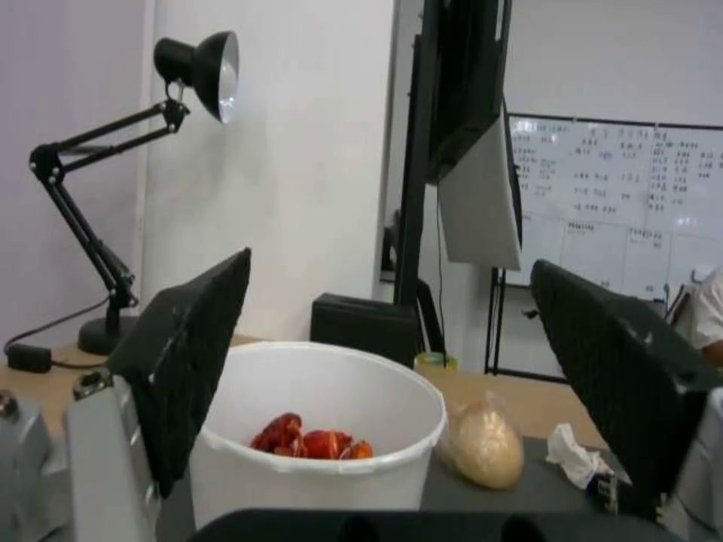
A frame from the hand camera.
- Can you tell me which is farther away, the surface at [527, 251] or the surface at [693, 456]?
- The surface at [527, 251].
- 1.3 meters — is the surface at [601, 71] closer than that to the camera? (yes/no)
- No.
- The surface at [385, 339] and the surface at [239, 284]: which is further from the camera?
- The surface at [385, 339].
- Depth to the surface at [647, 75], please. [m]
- Approx. 2.71 meters.
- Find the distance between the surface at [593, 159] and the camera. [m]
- Approx. 2.71 meters.
